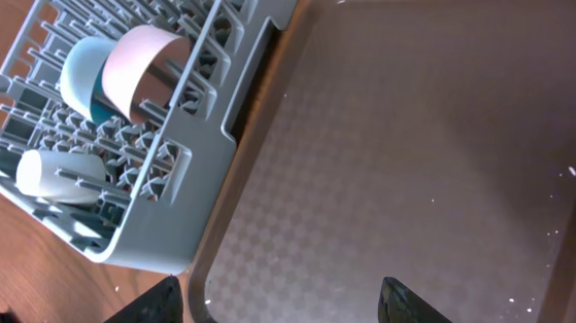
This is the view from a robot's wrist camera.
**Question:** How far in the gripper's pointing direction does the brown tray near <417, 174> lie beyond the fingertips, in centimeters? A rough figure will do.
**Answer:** approx. 19 centimeters

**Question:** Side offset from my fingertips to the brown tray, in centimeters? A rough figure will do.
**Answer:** right: 12 centimeters

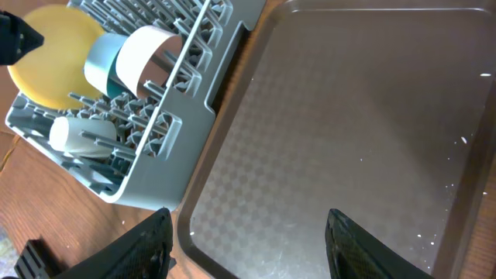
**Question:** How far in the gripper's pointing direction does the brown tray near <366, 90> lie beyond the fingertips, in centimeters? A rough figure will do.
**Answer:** approx. 22 centimeters

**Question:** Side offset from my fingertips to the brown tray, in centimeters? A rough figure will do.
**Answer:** right: 14 centimeters

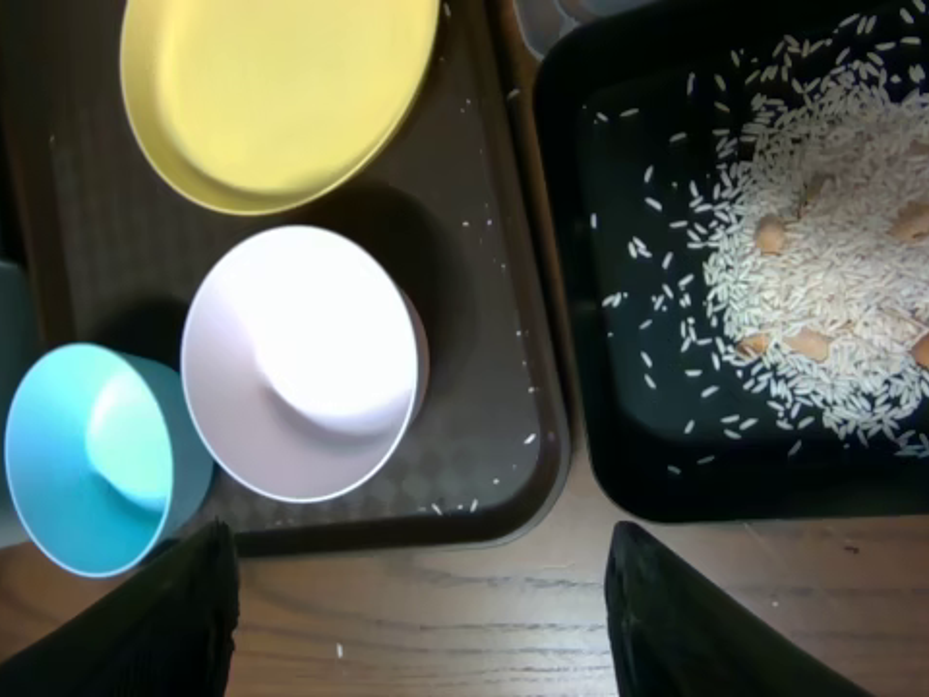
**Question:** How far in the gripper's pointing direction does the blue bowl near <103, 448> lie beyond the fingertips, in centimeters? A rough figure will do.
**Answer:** approx. 24 centimeters

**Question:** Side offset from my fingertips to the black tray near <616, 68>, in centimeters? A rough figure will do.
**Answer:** right: 8 centimeters

